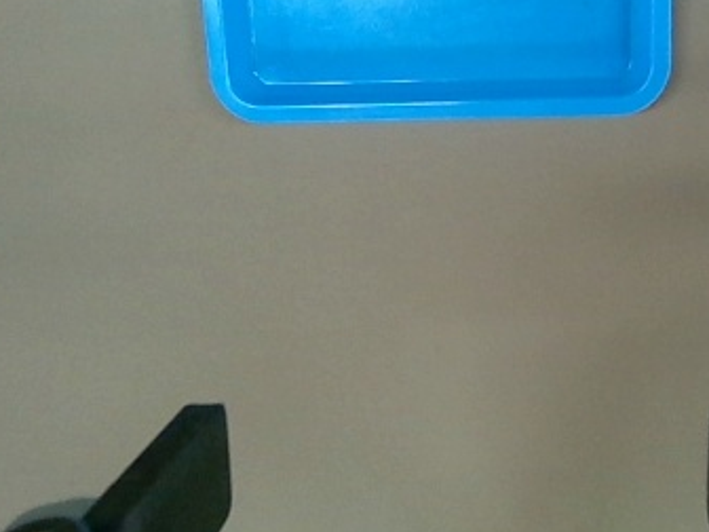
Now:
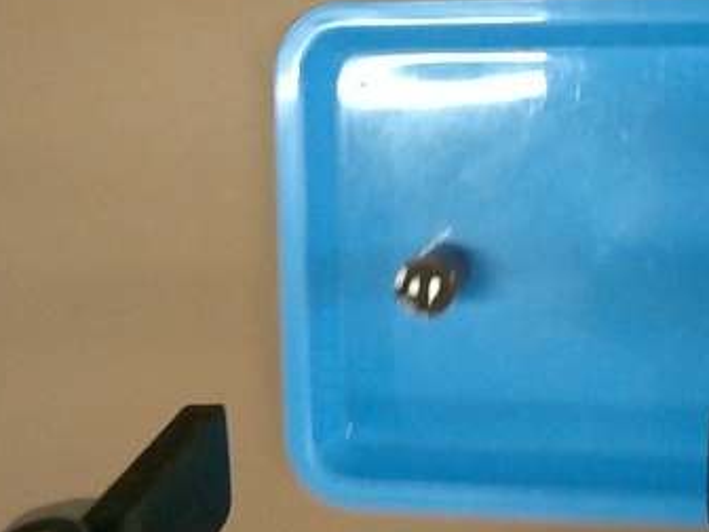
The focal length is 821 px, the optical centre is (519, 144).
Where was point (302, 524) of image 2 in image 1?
[230, 151]
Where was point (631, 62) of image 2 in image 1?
out of view
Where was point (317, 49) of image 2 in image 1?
out of view
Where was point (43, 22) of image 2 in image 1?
out of view
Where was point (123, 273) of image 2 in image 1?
out of view
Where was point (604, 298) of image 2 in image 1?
out of view
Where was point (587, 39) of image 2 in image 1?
out of view
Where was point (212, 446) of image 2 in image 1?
on the gripper
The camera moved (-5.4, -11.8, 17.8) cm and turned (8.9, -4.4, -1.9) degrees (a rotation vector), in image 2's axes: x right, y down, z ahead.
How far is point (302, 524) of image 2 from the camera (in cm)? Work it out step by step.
Same point in image 1: (230, 151)
Lens distortion: small
Corrected for the turn = (230, 151) rotated by (-8.9, 4.4, 1.9) degrees = (294, 270)
Parallax in y = 270 - 524 = -254 px
Pixels from centre = 270 - 144 = 126 px
Depth = (focal length * move down - pixels from centre * move ahead) / parallax = (821 * (-11.8) - 126 * 17.8) / (-254) = (-9687.8 - 2242.8) / (-254) = -11930.6 / (-254) = 47.0 cm
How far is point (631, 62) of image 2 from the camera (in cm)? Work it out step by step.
Same point in image 1: out of view, so can't triangulate
Depth: about 42.3 cm
